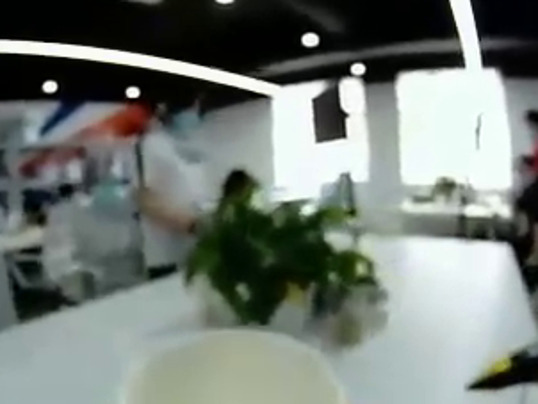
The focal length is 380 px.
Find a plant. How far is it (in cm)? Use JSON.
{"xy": [259, 257], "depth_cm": 67.4}
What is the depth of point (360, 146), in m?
5.231
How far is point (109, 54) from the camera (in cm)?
352.7
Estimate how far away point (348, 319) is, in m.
0.738
